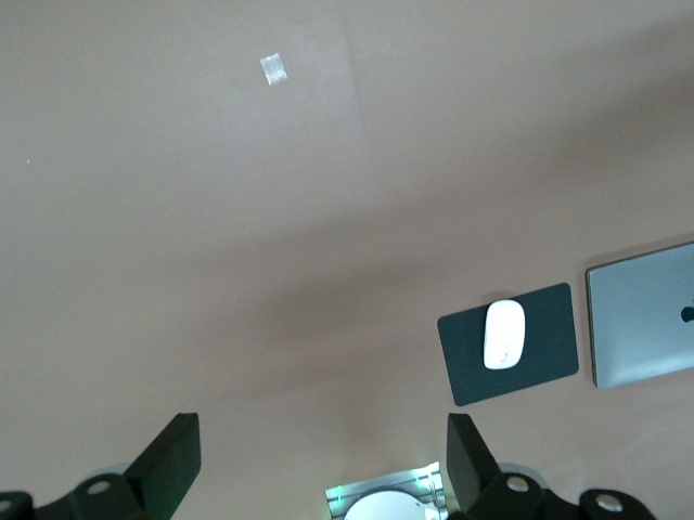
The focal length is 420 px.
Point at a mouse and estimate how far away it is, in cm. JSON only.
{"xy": [504, 329], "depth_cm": 61.6}
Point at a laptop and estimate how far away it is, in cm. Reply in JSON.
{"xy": [640, 295], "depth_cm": 62.8}
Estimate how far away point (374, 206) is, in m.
0.566
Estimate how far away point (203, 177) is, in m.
0.538
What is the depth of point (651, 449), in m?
0.730
